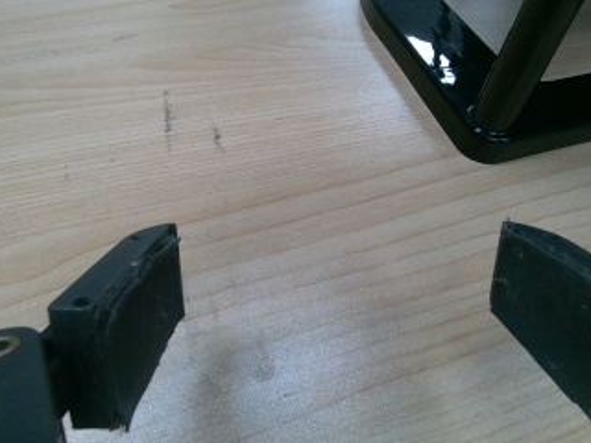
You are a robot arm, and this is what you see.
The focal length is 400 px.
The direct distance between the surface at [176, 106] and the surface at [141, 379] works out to 0.145 meters.
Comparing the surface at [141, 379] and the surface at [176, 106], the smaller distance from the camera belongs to the surface at [141, 379].
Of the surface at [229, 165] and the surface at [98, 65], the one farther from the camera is the surface at [98, 65].
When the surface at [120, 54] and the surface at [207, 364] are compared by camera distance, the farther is the surface at [120, 54].
